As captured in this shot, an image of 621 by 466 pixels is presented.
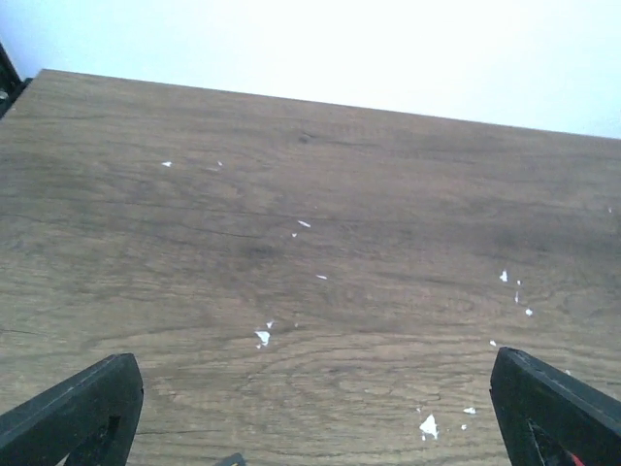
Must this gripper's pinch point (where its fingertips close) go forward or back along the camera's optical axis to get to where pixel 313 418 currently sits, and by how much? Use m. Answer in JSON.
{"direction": "forward", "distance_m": 0.220}

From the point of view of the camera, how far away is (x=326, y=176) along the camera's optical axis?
48.8 centimetres

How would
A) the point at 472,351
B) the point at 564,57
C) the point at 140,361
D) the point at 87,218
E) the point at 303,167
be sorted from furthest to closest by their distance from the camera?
the point at 564,57
the point at 303,167
the point at 87,218
the point at 472,351
the point at 140,361

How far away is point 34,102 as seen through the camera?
50.0 centimetres

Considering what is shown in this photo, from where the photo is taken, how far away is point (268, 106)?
561 mm

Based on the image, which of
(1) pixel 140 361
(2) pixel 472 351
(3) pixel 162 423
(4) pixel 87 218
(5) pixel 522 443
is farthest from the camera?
(4) pixel 87 218

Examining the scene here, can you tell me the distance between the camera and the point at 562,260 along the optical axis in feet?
1.491

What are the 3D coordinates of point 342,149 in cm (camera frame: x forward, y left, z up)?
(52.3, -3.8, 11.8)

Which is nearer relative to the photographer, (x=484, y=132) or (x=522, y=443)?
(x=522, y=443)

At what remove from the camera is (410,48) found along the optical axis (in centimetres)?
52.1

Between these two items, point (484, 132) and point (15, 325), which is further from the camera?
point (484, 132)

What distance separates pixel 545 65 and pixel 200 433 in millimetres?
629

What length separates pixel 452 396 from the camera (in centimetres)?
34.1

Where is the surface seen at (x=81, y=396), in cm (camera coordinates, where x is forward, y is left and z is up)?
(7.2, 4.5, -3.1)

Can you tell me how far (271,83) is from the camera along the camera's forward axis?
22.20 inches

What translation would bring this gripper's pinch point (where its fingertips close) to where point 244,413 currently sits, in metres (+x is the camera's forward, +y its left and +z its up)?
(0.216, 0.058, -0.110)

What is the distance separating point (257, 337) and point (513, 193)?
39.4 cm

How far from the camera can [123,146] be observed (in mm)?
474

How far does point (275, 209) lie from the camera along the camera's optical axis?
1.456 ft

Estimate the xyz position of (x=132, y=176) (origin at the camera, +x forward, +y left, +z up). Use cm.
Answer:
(44.6, 21.5, 7.1)

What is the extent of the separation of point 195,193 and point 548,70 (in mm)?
526

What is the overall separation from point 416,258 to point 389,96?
284 mm

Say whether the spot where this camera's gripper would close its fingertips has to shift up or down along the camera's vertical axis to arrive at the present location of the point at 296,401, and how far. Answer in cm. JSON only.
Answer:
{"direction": "down", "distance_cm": 10.5}

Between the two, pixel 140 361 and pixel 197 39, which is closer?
pixel 140 361

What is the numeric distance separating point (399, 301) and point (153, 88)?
45.7 cm

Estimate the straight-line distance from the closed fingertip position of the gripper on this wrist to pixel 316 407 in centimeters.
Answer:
25.1

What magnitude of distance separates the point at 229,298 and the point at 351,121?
13.06 inches
